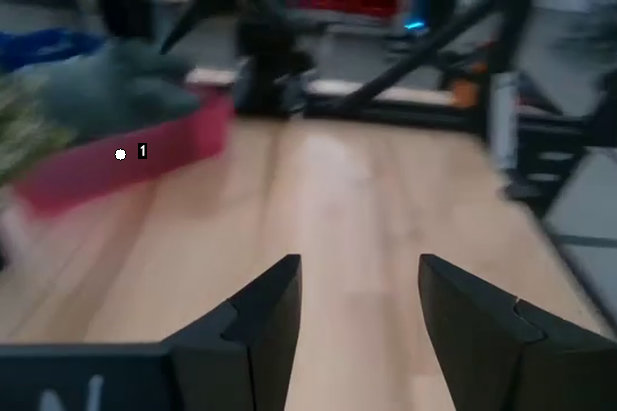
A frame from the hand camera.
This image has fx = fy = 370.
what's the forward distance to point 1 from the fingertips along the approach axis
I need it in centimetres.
30.5

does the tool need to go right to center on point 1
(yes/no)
No

